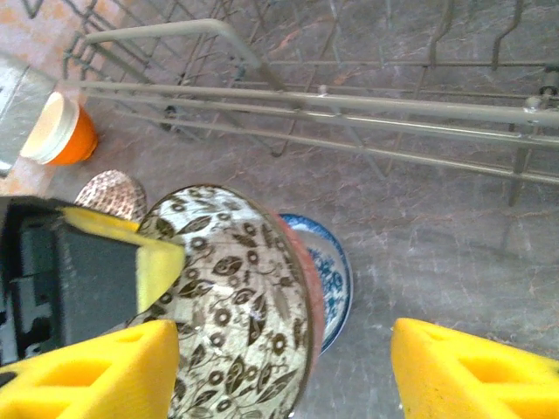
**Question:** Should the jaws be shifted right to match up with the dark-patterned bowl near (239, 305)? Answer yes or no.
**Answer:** No

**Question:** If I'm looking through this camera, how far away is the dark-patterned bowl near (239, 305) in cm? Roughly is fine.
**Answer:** ~20 centimetres

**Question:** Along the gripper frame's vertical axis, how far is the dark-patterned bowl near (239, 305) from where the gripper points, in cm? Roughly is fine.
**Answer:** 7 centimetres down

